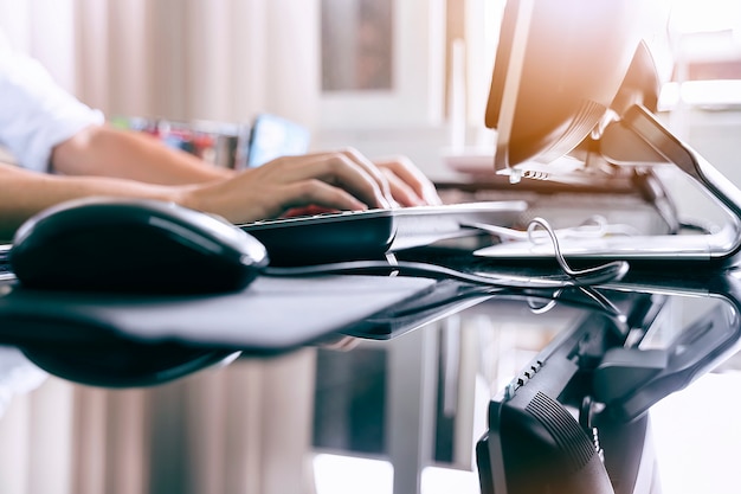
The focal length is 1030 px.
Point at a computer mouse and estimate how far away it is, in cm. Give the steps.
Pixel: (134, 250)
Opposite edges: (13, 243), (266, 255)
Size in the image = √((266 - 13)² + (255 - 243)²) = 253 px
Real size ≈ 13.0 cm
Distance = focal length · real size / size in the image = 1030 · 13.0 / 253 = 52.9 cm
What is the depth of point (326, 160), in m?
0.778
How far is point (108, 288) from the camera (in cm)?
53.0
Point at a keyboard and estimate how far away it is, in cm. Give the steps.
Pixel: (373, 231)
Opposite edges: (243, 229), (524, 210)
Size in the image = √((524 - 243)² + (229 - 210)²) = 282 px
Real size ≈ 18.7 cm
Distance = focal length · real size / size in the image = 1030 · 18.7 / 282 = 68.3 cm
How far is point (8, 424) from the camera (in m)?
0.510
